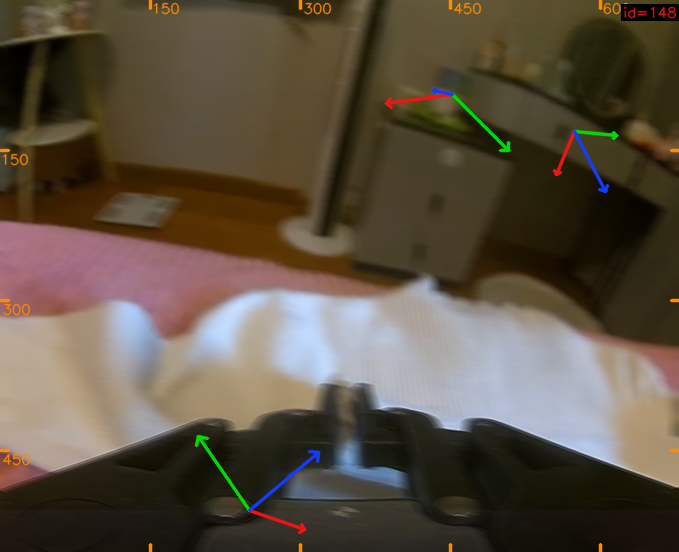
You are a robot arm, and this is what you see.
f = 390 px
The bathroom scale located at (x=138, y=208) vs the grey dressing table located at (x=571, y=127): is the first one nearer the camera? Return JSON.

{"answer": false}

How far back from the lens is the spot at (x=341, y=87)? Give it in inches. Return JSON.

{"answer_in": 45.8}

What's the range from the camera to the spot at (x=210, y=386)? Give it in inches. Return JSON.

{"answer_in": 7.7}

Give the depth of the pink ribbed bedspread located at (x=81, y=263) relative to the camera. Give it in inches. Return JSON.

{"answer_in": 11.1}

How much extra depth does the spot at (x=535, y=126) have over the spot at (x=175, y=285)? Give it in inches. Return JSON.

{"answer_in": 29.2}

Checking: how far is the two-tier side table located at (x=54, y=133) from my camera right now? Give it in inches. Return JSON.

{"answer_in": 46.6}

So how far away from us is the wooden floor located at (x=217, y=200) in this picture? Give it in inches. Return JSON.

{"answer_in": 61.2}

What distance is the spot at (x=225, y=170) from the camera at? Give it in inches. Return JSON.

{"answer_in": 62.9}

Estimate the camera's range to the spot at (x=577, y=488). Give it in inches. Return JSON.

{"answer_in": 2.2}

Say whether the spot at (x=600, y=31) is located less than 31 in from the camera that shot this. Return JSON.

{"answer": false}

